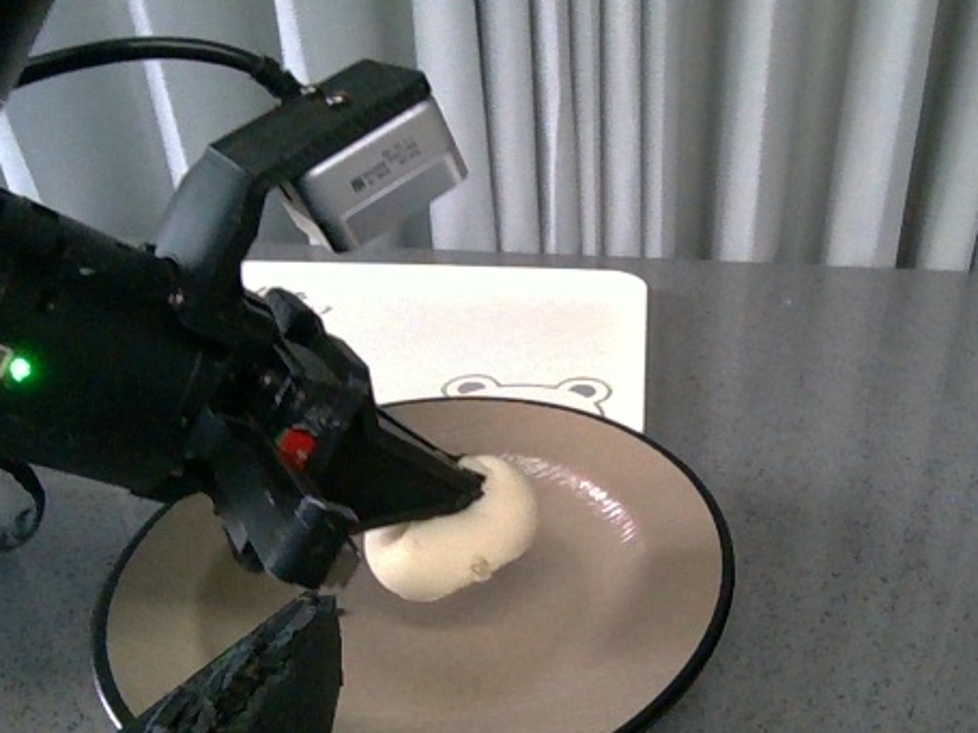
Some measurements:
Robot self-check: advance 30 centimetres in gripper direction; still short of the plate at (557,678)? (Y/N)
N
to point at the plate at (557,678) how must the gripper move in left right and up down
left 2.4 centimetres, down 14.9 centimetres
Along the gripper's forward direction, how far do the fingertips have left to the bun at (461,536)?
16.5 centimetres
Sideways adjustment for the bun at (461,536)?
left 5.8 centimetres
